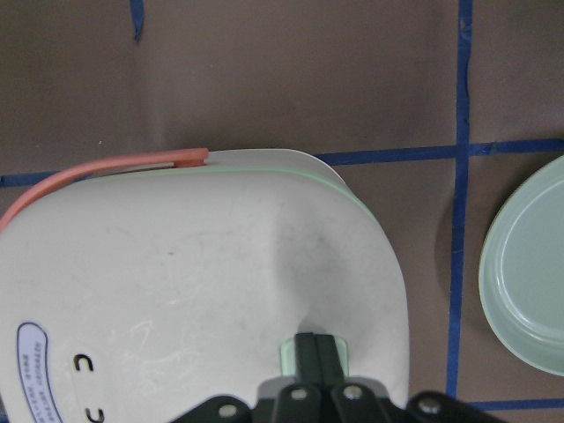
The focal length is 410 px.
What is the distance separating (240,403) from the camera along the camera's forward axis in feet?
0.356

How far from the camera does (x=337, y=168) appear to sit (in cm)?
32.7

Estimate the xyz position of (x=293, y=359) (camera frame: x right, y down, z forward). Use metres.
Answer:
(0.002, 0.060, 0.162)

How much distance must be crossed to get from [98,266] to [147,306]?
0.024m

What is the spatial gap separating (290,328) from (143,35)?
25.6cm

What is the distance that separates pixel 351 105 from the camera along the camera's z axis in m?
0.315

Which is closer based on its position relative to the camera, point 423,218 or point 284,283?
point 284,283

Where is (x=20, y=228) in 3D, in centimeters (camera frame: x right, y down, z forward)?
(-10.5, 0.8, 15.9)

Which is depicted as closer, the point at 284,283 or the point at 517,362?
the point at 284,283

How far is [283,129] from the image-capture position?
32.1 cm

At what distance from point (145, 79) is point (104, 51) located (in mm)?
37

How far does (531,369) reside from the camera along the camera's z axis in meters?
0.367

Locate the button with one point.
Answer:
[342,359]

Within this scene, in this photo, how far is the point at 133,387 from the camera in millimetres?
166

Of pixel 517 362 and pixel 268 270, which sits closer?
pixel 268 270

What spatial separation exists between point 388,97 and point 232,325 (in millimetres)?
224

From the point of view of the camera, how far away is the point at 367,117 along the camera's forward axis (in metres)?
0.316

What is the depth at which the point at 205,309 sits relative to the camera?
15.8cm
